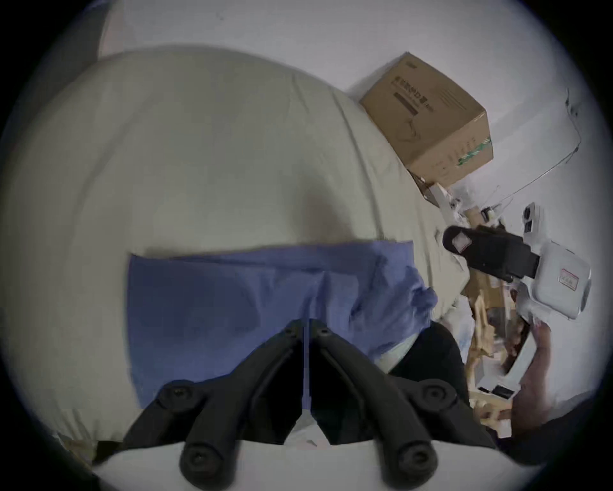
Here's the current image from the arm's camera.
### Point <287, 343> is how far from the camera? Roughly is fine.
That's 8 cm.

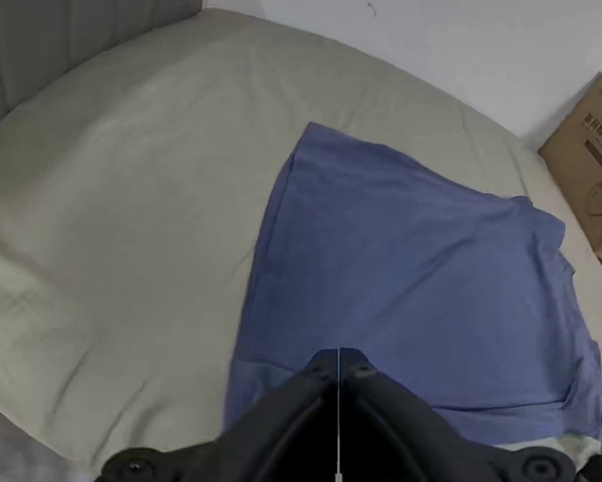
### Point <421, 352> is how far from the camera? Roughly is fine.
That's 28 cm.

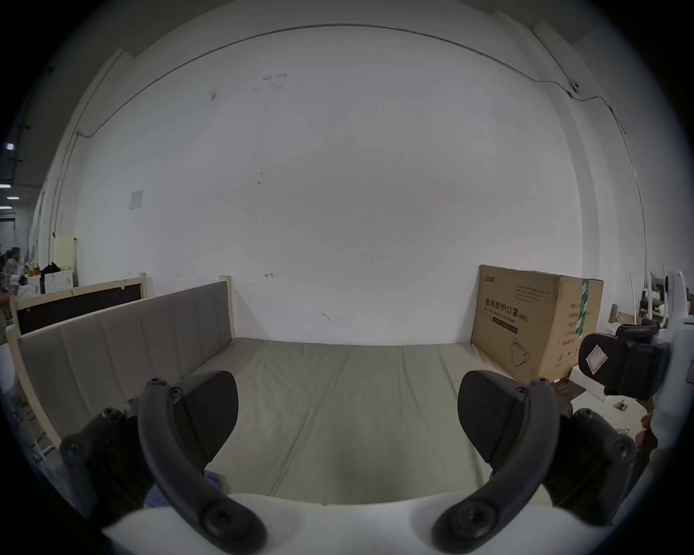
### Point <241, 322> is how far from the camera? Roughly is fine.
That's 115 cm.

